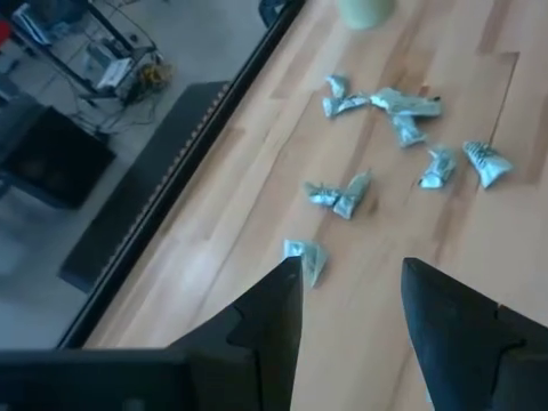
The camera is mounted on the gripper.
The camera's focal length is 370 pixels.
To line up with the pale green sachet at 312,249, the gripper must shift left.
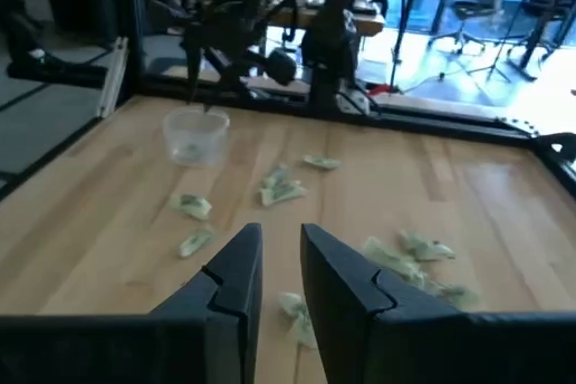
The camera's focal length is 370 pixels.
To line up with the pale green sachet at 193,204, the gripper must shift left.
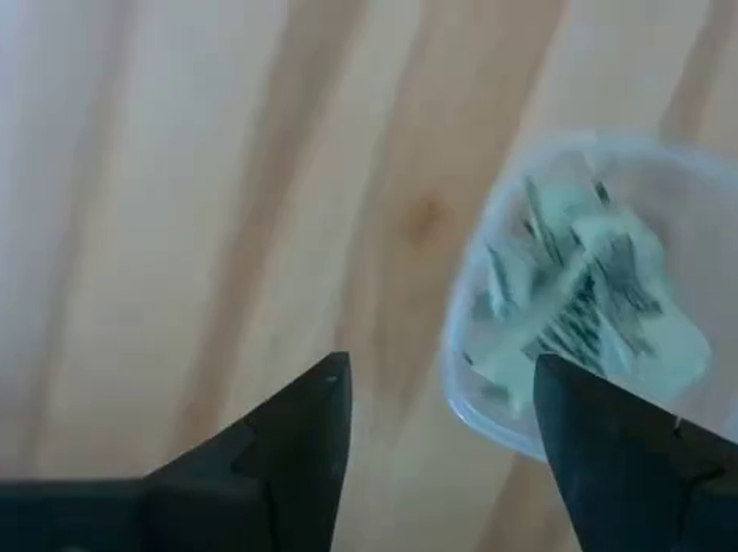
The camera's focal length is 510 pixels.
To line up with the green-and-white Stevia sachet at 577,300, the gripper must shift right.
